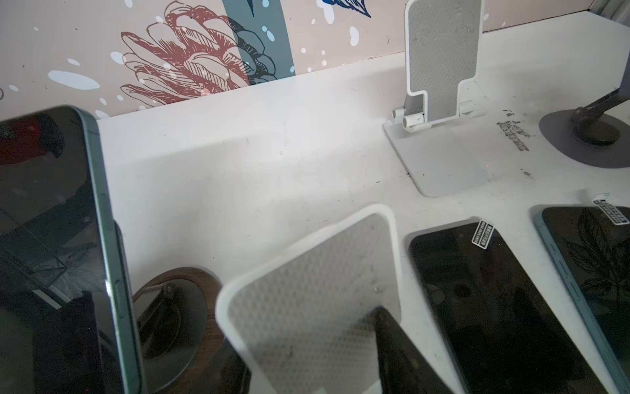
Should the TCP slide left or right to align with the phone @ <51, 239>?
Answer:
left
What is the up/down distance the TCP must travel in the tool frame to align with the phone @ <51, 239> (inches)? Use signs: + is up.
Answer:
0.8
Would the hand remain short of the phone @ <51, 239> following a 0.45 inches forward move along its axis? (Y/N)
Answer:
Y
